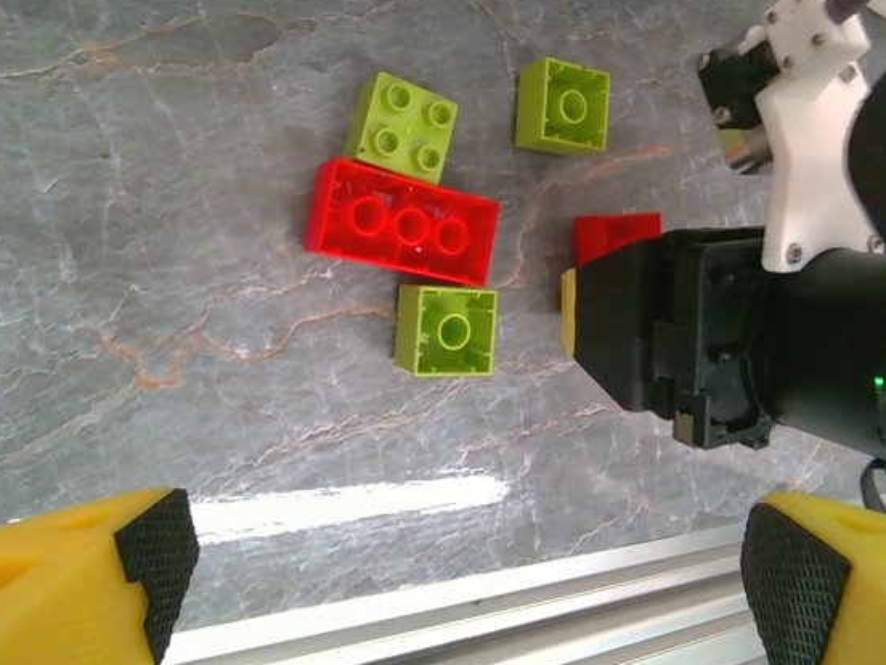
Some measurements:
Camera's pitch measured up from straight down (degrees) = 27
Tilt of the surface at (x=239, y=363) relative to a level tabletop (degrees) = 0
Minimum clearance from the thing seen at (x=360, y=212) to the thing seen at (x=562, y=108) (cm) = 3.1
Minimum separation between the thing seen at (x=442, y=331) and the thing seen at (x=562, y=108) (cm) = 5.9
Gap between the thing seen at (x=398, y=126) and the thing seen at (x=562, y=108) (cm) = 3.5
